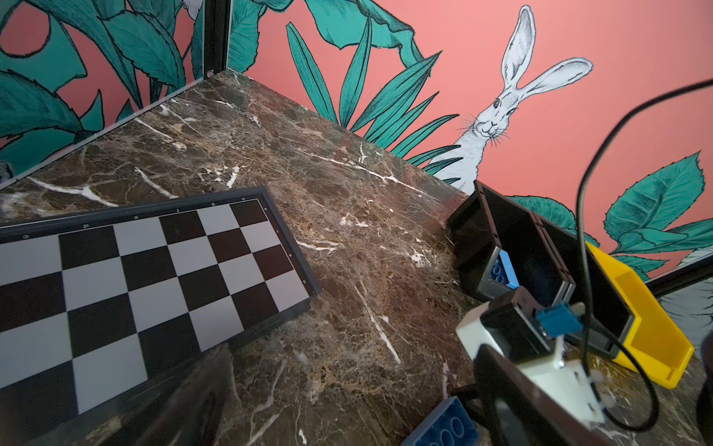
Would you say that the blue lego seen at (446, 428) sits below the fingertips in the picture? yes
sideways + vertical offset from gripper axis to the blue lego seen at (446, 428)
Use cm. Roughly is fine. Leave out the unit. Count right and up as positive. +8, -16
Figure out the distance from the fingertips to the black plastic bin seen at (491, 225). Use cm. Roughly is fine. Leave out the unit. 31
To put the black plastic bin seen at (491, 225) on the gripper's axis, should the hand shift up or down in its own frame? down
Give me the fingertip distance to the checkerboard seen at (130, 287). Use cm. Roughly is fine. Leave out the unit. 16
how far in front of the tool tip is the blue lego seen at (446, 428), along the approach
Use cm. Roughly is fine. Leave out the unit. 5
